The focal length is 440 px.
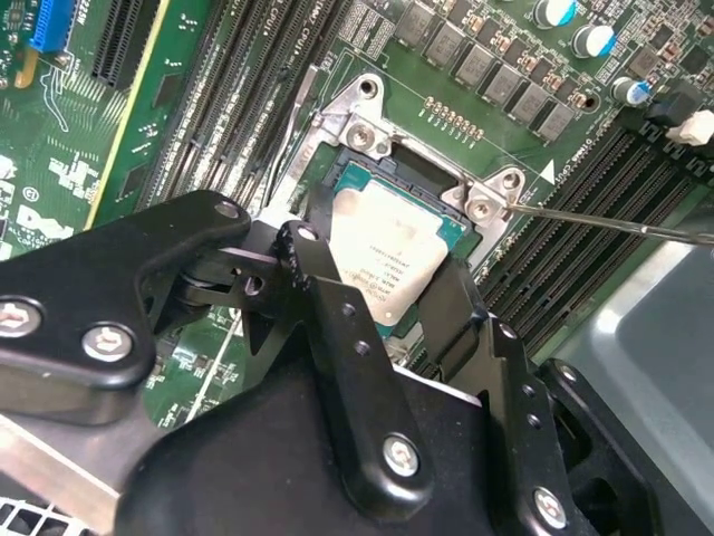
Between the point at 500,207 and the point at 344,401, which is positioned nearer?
the point at 344,401

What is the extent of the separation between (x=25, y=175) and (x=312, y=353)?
0.133 meters

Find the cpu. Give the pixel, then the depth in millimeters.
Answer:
[385,251], 148 millimeters

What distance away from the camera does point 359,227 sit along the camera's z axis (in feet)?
0.480

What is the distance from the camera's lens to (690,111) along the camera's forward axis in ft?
0.402

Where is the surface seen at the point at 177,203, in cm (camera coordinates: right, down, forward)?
(-4.0, -1.4, 9.9)

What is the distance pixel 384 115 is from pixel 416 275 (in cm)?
5.3

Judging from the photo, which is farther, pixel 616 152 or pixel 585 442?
pixel 616 152

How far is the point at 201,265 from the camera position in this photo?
0.330ft

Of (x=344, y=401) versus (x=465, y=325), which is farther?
(x=465, y=325)

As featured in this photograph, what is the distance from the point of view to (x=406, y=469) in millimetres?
61

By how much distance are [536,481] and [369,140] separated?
10.2cm

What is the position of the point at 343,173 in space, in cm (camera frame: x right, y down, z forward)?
(-0.4, -3.0, 14.3)

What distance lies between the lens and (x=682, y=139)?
0.128 metres

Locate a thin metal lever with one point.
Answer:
(602, 219)

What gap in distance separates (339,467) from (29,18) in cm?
13.7

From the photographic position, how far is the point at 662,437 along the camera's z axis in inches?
5.18

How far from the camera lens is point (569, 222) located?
155 mm

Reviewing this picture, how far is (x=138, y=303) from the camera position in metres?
0.070
